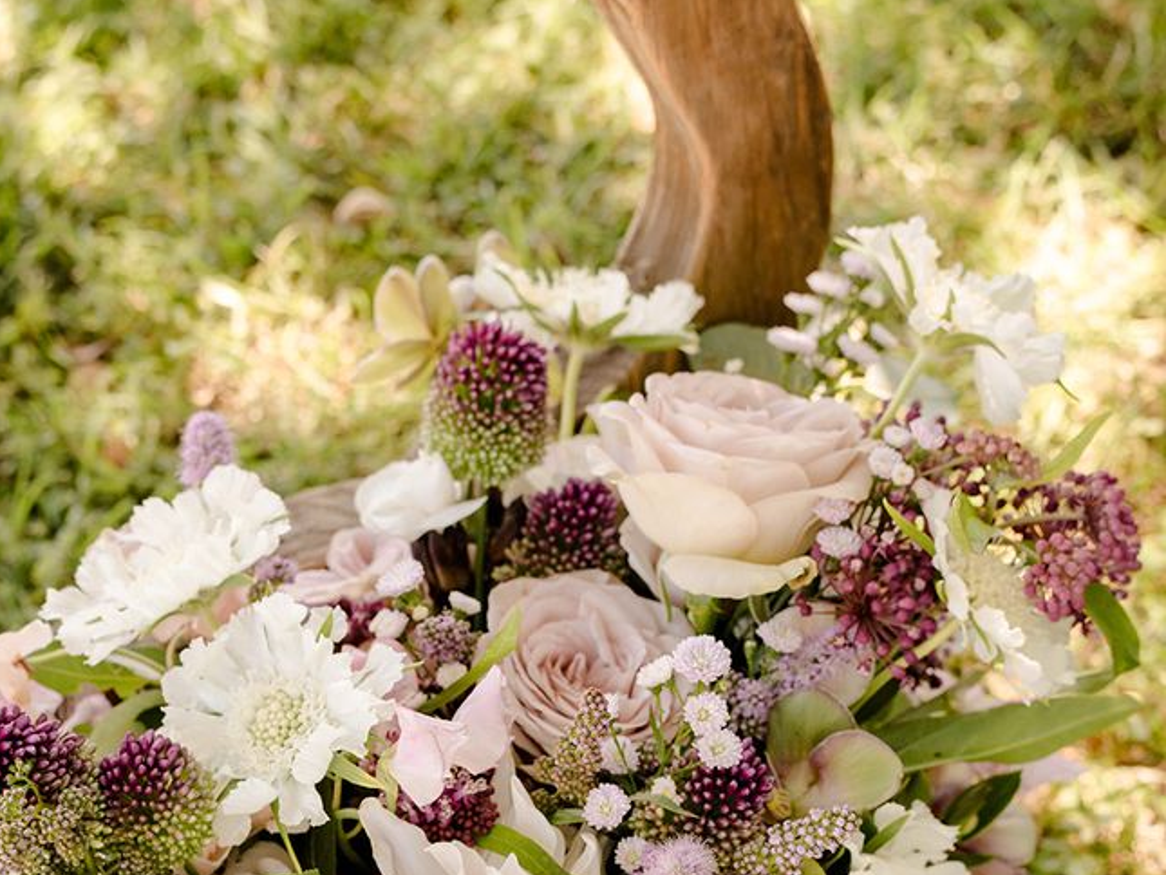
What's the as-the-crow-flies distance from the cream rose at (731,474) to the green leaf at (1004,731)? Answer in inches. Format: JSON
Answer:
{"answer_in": 5.3}
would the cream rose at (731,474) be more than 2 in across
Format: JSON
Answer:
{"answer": true}
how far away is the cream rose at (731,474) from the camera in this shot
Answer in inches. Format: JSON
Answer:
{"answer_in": 23.3}
